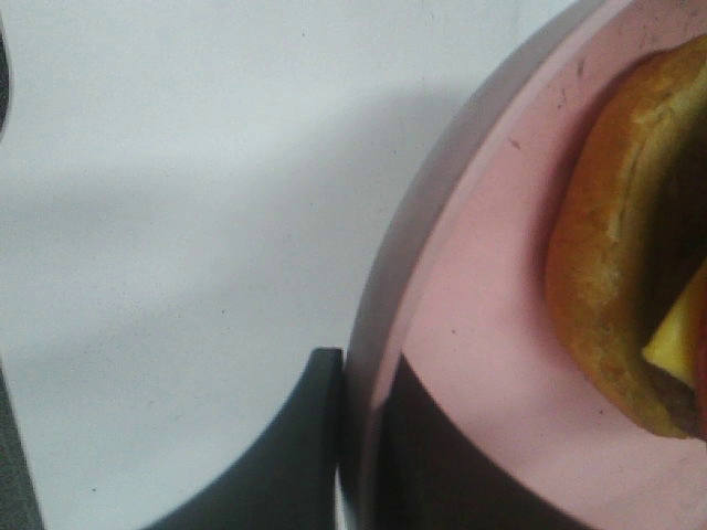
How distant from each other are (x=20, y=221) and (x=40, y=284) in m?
0.025

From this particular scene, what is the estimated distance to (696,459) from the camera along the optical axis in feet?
0.508

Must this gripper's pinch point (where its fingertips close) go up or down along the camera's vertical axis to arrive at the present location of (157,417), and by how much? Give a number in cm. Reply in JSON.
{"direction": "down", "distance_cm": 4.5}

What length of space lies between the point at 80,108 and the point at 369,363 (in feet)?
0.532

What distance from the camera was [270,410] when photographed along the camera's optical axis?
0.274 meters

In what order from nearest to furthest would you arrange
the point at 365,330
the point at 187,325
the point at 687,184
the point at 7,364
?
1. the point at 365,330
2. the point at 687,184
3. the point at 7,364
4. the point at 187,325

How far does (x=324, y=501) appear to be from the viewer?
66 millimetres

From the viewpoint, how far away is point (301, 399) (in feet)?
0.302

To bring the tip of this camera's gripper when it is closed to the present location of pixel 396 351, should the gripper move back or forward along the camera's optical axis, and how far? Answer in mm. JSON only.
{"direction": "back", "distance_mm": 34}

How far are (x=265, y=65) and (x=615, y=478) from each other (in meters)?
0.189

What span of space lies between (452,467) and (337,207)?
7.73 inches

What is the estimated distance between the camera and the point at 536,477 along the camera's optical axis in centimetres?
13.8

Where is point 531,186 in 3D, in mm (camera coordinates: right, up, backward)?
(38, 12, -119)

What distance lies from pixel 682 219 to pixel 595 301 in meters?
0.024

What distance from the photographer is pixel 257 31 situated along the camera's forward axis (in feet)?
0.726

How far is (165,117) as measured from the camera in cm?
21.3

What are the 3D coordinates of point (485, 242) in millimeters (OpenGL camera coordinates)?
(28, 0, -116)

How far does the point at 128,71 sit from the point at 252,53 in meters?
0.048

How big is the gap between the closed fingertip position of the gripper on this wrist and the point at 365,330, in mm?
33

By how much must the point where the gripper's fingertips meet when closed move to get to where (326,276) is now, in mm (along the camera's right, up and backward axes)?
(-13, 15, -149)

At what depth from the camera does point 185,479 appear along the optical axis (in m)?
0.259

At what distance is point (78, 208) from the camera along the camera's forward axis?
20.6 cm

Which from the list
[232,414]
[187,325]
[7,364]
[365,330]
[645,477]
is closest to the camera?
[365,330]

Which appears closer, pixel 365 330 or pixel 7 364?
pixel 365 330

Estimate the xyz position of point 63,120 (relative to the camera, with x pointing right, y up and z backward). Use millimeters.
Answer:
(-102, 43, -197)

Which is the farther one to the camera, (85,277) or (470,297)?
(85,277)
